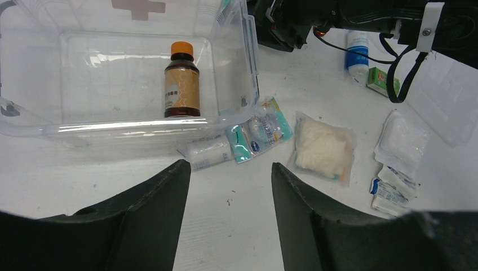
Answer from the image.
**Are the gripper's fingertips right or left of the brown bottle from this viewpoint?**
Right.

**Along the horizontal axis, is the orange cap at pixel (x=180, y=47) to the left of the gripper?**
Yep.

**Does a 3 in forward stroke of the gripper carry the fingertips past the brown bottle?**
Nope.

